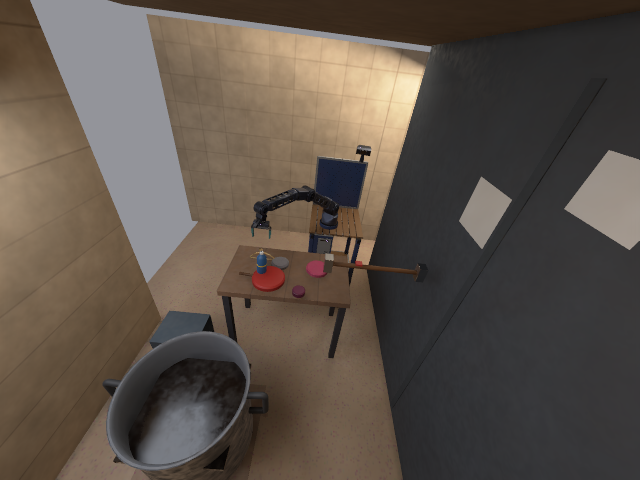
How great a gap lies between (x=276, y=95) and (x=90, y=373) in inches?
119.86

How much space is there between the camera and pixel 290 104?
2.957m

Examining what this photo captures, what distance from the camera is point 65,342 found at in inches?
59.39

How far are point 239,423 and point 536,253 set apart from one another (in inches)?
64.73

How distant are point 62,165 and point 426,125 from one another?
7.773 feet

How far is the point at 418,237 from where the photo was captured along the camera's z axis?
1.880 m

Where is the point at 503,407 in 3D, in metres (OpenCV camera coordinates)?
(0.699, 0.638, 0.955)

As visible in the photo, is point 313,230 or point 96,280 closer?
point 96,280

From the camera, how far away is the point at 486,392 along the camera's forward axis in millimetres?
1048

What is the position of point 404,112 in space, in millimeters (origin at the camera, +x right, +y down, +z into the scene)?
(999, -1508, 2964)

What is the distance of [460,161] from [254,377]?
2.238 m

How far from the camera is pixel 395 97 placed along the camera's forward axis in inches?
113.33

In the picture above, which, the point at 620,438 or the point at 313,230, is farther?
the point at 313,230

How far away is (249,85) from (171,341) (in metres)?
2.725

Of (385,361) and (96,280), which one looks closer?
(96,280)

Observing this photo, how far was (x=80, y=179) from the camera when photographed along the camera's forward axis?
58.74 inches

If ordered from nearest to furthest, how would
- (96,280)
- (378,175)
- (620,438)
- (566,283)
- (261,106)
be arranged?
(620,438)
(566,283)
(96,280)
(261,106)
(378,175)

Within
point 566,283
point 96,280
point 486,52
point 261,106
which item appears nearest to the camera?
point 566,283

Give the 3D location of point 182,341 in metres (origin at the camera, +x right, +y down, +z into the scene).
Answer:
(-0.892, 0.658, 1.626)

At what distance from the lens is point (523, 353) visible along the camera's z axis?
35.21 inches

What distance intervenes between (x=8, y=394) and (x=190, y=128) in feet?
9.485

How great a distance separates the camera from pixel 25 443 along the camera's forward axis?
134.2 centimetres

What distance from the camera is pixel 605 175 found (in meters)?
0.699
